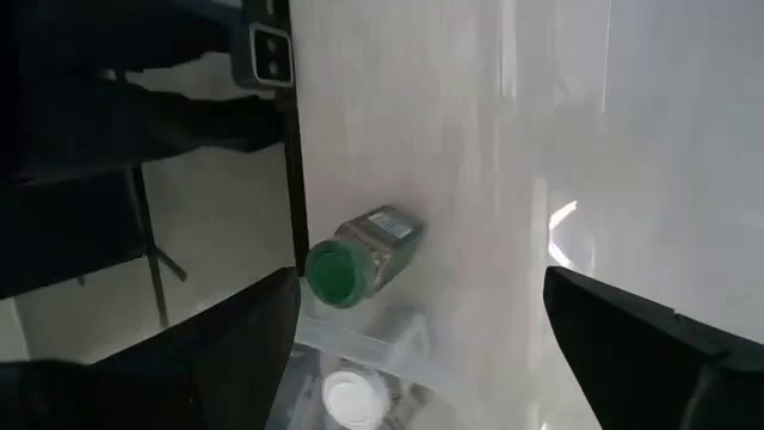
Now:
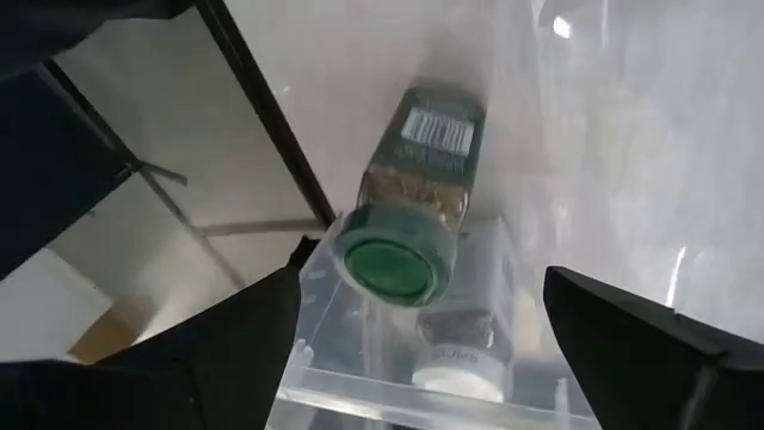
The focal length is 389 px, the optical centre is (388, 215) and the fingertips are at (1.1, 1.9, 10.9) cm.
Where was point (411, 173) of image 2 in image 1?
[365, 233]
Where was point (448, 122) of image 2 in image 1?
[397, 223]
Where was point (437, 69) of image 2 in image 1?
[403, 200]
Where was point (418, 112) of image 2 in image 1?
[383, 214]
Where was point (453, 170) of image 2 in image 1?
[389, 241]
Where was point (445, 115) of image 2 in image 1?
[397, 220]
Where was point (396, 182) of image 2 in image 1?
[356, 234]
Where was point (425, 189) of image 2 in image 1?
[371, 243]
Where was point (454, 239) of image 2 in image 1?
[377, 274]
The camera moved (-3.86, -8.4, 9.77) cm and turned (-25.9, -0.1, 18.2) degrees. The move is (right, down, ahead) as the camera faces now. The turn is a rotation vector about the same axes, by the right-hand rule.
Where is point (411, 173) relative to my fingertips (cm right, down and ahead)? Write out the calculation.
Same point in image 1: (365, 233)
Lens distortion: small
Corrected for the turn = (365, 233) rotated by (25.9, 0.1, -18.2) degrees = (341, 58)
Disparity in y = 58 - 173 = -115 px
Pixels from centre = 58 - 215 = -157 px
Depth = (focal length × move down - pixels from centre × move ahead) / disparity = (389 × (-8.4) - (-157) × 9.77) / (-115) = (-3267.6 - (-1533.89)) / (-115) = -1733.71 / (-115) = 15.1 cm
Right of the camera = (x - centre x) × depth / focal length = (411 - 388) × 15.1 / 389 = 0.9 cm
Down from the camera = (y - centre y) × depth / focal length = (173 - 215) × 15.1 / 389 = -1.6 cm
Offset = (right, down, depth) - fingertips = (0.9, -1.6, 15.1) - (1.1, 1.9, 10.9) = (-0.2, -3.5, 4.2) cm
Would closing now pinch that exact spot? no
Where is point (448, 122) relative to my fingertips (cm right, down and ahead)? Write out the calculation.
Same point in image 1: (397, 223)
Lens distortion: small
Corrected for the turn = (397, 223) rotated by (25.9, 0.1, -18.2) degrees = (371, 35)
Disparity in y = 35 - 122 = -87 px
Pixels from centre = 35 - 215 = -180 px
Depth = (focal length × move down - pixels from centre × move ahead) / disparity = (389 × (-8.4) - (-180) × 9.77) / (-87) = (-3267.6 - (-1758.6)) / (-87) = -1509 / (-87) = 17.3 cm
Right of the camera = (x - centre x) × depth / focal length = (448 - 388) × 17.3 / 389 = 2.7 cm
Down from the camera = (y - centre y) × depth / focal length = (122 - 215) × 17.3 / 389 = -4.1 cm
Offset = (right, down, depth) - fingertips = (2.7, -4.1, 17.3) - (1.1, 1.9, 10.9) = (1.6, -6.0, 6.4) cm
Would closing now pinch that exact spot? no
